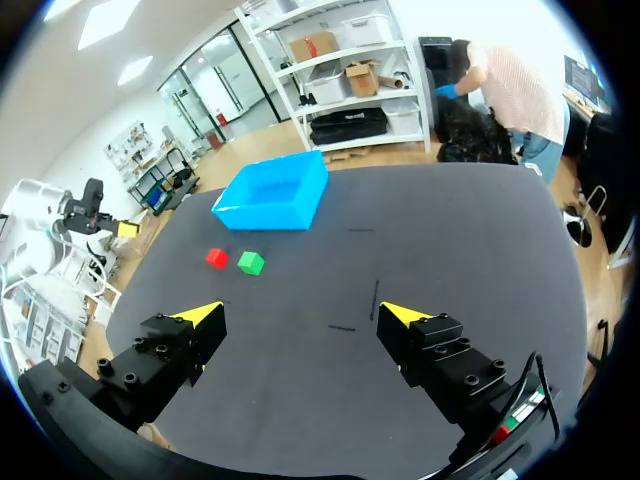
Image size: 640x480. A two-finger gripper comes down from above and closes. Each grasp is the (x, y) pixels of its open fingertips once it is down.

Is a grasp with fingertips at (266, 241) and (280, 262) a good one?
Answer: No

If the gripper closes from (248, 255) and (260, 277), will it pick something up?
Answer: Yes

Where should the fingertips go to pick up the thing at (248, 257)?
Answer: [[249, 279], [260, 253]]

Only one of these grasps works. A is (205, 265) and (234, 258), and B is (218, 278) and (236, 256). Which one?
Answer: A

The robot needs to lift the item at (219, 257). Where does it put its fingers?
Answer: [[211, 271], [228, 250]]

